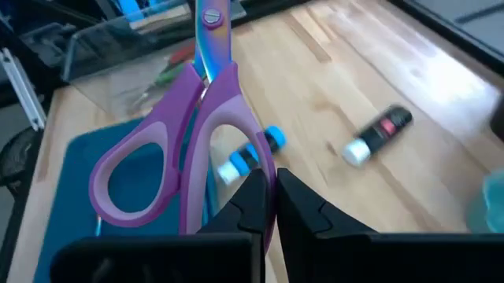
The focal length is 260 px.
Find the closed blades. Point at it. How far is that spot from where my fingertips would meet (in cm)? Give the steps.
Where the fingertips would meet: at (275, 183), depth ~ 10.9 cm
Closed blades: at (211, 35), depth ~ 11.6 cm
Forward = object depth - fingertip depth = 11.6 - 10.9 = 0.7 cm
Right of the fingertips ~ -2.8 cm
Down from the fingertips ~ -6.5 cm
Distance = sqrt(forward**2 + right**2 + down**2) = sqrt(0.7**2 + (-2.8)**2 + (-6.5)**2) = 7.1 cm
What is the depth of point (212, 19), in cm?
11.6
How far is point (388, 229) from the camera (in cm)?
27.7
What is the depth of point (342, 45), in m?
0.47
